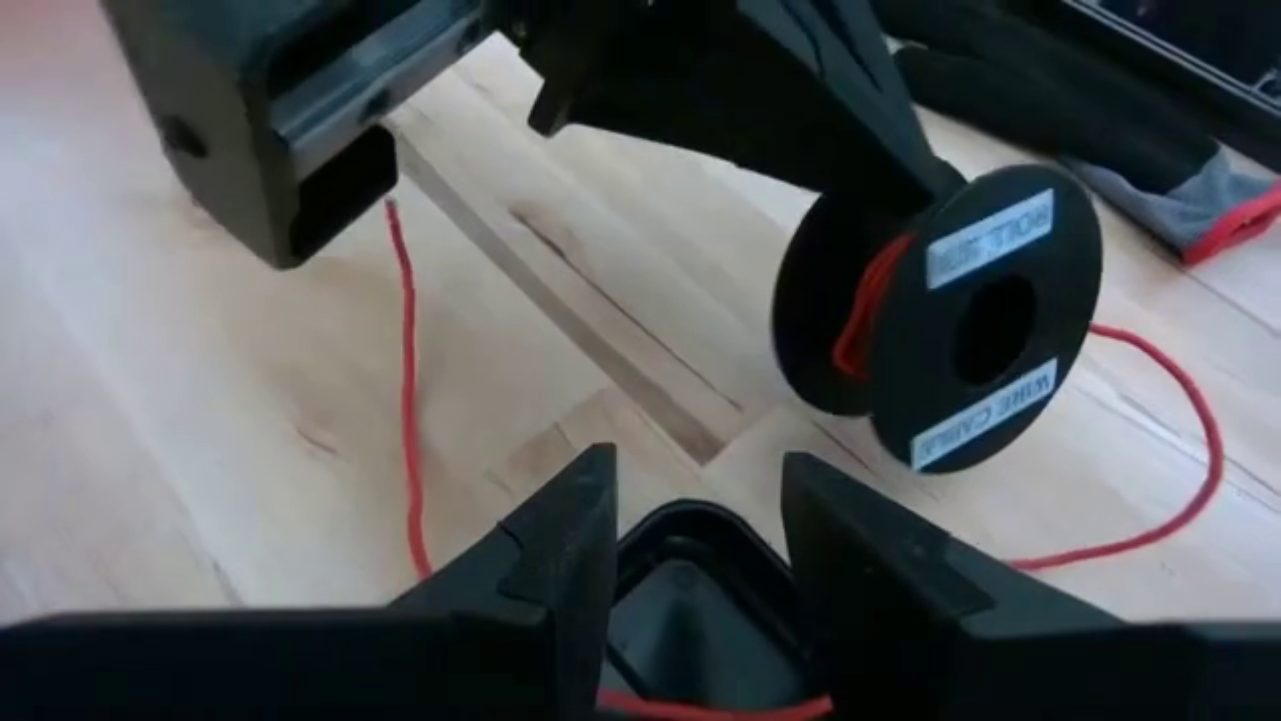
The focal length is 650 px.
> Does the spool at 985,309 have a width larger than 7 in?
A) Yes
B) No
B
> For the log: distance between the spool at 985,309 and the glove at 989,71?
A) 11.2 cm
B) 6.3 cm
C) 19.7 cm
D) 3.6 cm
C
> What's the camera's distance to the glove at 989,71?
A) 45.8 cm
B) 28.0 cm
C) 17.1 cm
B
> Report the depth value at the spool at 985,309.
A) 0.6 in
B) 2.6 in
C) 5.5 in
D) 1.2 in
C
